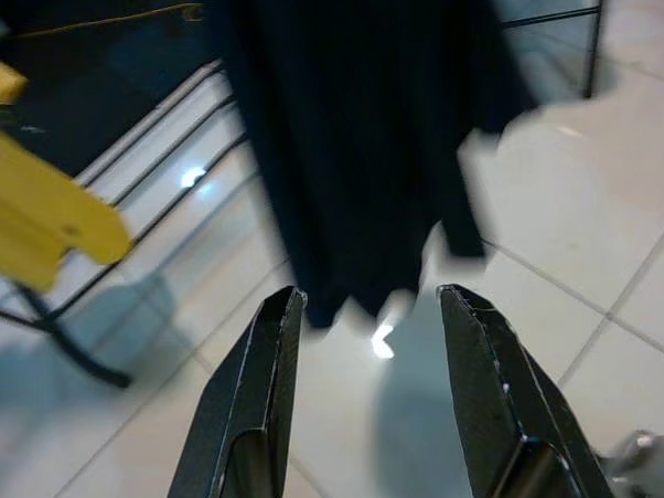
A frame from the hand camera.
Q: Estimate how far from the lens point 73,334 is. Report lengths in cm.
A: approximately 94 centimetres
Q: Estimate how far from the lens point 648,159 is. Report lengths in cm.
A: approximately 86 centimetres
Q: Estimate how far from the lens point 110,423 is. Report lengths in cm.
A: approximately 84 centimetres
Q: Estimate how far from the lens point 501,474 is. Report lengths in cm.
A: approximately 7 centimetres
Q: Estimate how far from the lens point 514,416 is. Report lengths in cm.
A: approximately 7 centimetres
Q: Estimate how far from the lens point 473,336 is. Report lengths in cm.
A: approximately 9 centimetres
